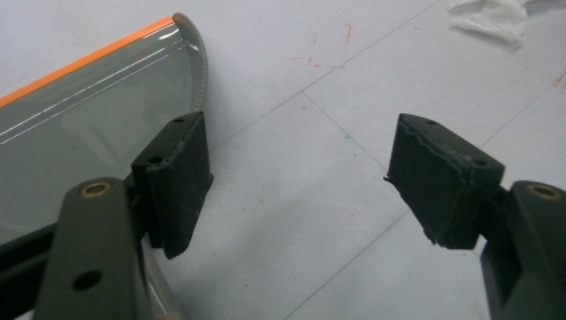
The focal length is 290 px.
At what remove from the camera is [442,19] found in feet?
0.656

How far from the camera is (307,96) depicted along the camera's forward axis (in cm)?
17.9

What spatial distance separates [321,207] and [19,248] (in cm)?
11.3

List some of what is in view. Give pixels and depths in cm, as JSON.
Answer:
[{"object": "pan", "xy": [86, 127], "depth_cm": 18.1}]

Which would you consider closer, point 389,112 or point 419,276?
point 419,276

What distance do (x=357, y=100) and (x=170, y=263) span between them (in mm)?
136

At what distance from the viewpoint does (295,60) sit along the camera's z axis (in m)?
0.194

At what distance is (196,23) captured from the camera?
21.9 centimetres

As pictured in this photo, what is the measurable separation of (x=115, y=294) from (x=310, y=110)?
144 mm

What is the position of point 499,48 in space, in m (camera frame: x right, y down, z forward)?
(0.138, -0.071, 0.183)

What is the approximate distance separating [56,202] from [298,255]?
13.6 cm

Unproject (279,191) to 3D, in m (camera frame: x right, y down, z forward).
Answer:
(-0.002, 0.016, 0.152)

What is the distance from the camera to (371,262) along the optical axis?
13.2cm

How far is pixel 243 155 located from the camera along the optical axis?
0.536 ft

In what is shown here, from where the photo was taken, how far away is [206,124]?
17.5 centimetres

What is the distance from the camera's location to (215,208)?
15.0 centimetres

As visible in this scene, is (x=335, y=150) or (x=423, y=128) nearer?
(x=423, y=128)

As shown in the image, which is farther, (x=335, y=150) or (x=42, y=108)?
(x=42, y=108)
